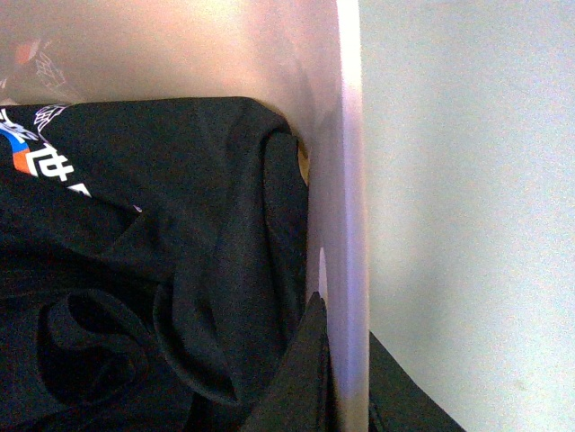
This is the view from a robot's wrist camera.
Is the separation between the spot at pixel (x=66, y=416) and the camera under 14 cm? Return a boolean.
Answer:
false
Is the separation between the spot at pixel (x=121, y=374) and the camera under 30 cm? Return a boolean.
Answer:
true
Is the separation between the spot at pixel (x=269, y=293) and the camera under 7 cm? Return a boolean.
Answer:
false
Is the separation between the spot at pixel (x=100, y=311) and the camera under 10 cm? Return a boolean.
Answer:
false
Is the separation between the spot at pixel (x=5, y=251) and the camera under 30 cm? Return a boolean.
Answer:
true
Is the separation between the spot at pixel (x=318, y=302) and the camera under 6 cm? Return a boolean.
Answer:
false
